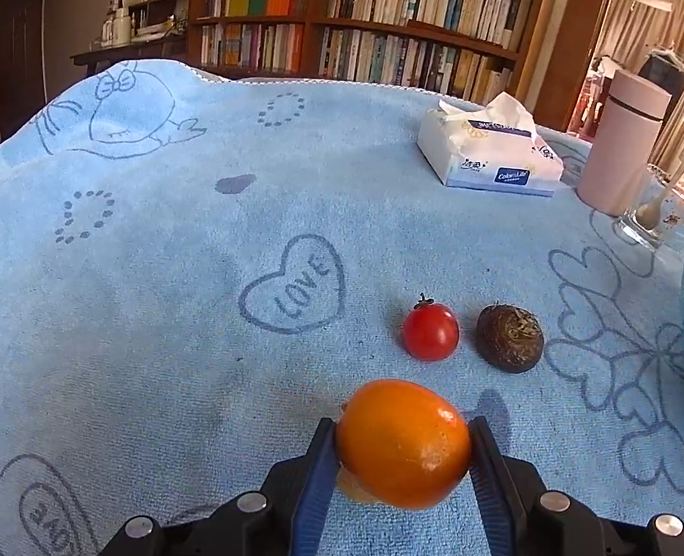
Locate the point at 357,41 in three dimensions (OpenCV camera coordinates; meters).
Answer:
(0.023, -0.901, 1.292)

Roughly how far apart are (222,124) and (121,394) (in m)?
0.320

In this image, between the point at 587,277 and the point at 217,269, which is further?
the point at 587,277

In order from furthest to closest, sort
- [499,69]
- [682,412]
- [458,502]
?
[499,69] → [682,412] → [458,502]

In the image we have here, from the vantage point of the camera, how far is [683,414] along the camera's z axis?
16.6 centimetres

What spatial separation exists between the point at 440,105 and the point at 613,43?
5.069m

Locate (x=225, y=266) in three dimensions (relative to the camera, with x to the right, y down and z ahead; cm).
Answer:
(-7.0, -0.8, 22.9)

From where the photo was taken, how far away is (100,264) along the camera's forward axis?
22.1 cm

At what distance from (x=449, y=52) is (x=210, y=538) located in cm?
140.1

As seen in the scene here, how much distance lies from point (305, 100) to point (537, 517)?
457mm

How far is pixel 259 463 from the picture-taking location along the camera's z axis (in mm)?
147

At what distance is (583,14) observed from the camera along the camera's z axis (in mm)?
921

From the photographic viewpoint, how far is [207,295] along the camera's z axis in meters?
0.212

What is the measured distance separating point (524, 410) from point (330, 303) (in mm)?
118

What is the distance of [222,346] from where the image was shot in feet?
0.615

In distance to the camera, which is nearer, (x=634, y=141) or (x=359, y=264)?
(x=359, y=264)

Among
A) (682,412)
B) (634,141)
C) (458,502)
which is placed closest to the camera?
(458,502)

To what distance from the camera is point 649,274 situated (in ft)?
0.898

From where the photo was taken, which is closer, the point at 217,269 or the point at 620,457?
the point at 620,457

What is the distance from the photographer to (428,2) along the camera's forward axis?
107.7 cm

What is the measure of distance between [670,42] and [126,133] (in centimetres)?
530.2

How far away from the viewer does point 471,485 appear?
14.2 centimetres

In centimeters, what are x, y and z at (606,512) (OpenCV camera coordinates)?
(12.1, 10.8, 12.7)
